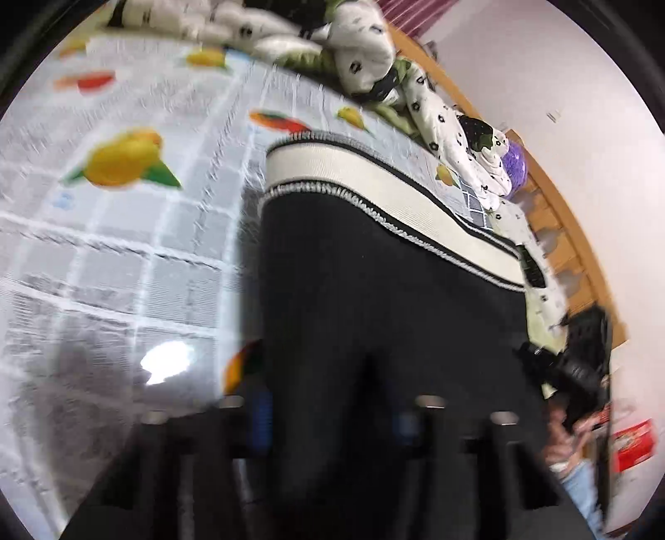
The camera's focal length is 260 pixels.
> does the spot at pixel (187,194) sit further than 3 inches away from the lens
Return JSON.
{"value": true}
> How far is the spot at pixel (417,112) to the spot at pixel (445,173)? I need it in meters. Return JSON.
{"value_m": 0.20}
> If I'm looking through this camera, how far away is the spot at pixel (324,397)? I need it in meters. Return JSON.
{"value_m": 0.09}
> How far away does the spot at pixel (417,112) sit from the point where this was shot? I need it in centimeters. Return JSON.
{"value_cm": 49}
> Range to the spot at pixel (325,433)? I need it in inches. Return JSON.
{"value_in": 3}
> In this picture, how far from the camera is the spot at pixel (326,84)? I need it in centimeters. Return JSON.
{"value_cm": 35}
